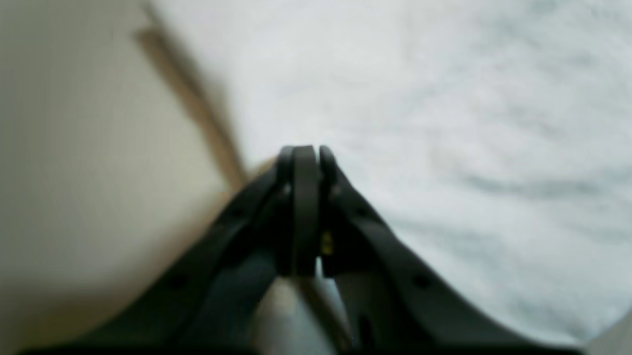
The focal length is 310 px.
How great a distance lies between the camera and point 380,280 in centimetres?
6.9

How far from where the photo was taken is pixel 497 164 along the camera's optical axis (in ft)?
0.48

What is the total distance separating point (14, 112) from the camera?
5.32 inches

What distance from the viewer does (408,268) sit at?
6.8 cm

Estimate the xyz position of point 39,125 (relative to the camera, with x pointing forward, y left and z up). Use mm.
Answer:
(136, 125, 24)

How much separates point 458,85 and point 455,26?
0.088 ft

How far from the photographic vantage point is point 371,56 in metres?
0.14

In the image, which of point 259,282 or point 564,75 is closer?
point 259,282

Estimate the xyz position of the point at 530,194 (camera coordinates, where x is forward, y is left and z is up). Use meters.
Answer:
(0.147, -0.098, -0.008)

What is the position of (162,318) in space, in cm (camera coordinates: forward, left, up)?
(5.3, 2.7, -2.5)

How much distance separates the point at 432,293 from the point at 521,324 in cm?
11.7

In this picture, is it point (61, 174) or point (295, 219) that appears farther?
point (61, 174)

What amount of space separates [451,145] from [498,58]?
46 millimetres

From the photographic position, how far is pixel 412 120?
0.14 meters

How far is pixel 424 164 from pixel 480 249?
1.80 inches

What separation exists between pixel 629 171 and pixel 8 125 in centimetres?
28.5

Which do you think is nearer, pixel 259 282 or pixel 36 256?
pixel 259 282

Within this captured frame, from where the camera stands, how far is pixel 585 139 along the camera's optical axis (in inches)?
5.81

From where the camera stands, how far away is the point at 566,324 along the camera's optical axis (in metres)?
0.14

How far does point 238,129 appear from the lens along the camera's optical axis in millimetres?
132

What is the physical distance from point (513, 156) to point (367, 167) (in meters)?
0.07
